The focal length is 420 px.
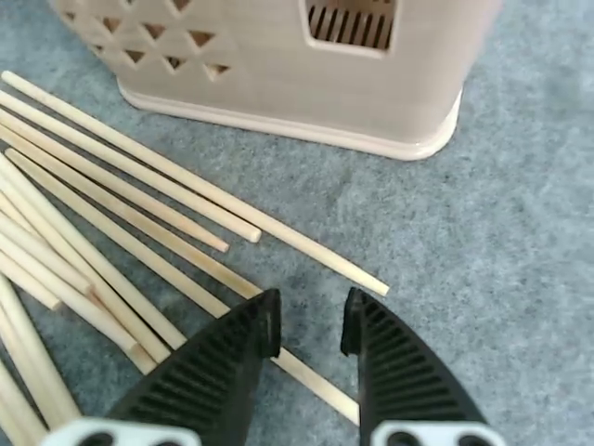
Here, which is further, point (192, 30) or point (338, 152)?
point (338, 152)

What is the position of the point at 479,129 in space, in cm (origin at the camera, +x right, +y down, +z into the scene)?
(6.7, -3.7, 16.4)

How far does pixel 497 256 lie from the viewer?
0.15m

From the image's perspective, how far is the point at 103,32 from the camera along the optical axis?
0.14 meters

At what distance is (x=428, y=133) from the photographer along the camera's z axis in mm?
152

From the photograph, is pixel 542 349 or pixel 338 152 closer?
pixel 542 349

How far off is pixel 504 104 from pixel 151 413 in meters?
0.16

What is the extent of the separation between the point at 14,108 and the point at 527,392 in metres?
0.23

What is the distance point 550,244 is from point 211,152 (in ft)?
0.43

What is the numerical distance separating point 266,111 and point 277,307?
0.08 m

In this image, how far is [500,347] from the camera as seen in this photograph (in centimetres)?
14.0

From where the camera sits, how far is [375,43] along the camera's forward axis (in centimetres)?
17.2

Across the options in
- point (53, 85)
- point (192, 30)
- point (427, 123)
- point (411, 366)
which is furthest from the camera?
point (53, 85)

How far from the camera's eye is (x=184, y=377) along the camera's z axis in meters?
0.09

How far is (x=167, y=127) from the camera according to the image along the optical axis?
0.579 ft

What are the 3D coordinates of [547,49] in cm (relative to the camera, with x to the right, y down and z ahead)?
(9.8, -7.1, 17.2)

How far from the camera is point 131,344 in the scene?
147 millimetres

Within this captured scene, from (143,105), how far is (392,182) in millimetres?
108

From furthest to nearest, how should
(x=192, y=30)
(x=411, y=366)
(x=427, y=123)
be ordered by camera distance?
(x=427, y=123), (x=192, y=30), (x=411, y=366)

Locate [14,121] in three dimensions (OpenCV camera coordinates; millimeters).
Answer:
(-125, -43, 178)

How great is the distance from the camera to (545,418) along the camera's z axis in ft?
0.43

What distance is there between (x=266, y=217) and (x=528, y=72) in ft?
0.40
